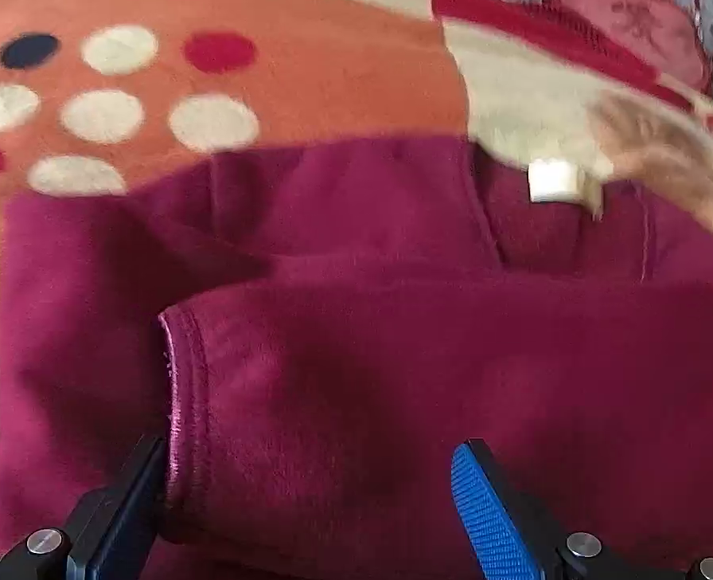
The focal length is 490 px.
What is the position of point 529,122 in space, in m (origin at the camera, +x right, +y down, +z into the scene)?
(0.093, -0.090, 0.239)

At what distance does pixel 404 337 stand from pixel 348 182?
0.084 metres

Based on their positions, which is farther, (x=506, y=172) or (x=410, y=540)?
(x=506, y=172)

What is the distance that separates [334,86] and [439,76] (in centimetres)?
5.9

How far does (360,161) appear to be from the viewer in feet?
0.653

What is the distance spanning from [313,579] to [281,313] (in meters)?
0.068

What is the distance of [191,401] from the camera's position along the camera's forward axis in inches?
4.07

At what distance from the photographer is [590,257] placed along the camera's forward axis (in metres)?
0.220

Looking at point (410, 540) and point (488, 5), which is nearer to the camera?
point (410, 540)

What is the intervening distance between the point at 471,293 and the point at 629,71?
1.143 ft

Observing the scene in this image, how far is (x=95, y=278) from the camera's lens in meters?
0.126

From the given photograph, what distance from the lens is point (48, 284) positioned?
0.121 metres

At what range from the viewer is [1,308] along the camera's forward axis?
120 mm

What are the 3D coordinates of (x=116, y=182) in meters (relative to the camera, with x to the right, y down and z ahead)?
(-0.099, -0.047, 0.184)

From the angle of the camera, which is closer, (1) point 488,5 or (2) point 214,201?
(2) point 214,201

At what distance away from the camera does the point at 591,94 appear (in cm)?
28.1

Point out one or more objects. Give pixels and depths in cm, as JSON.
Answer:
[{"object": "small maroon fleece garment", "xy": [398, 301], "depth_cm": 13.9}, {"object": "cuff", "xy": [191, 413], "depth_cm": 10.2}, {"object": "cream neck label", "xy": [553, 182], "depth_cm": 21.9}]

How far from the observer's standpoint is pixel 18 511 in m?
0.090
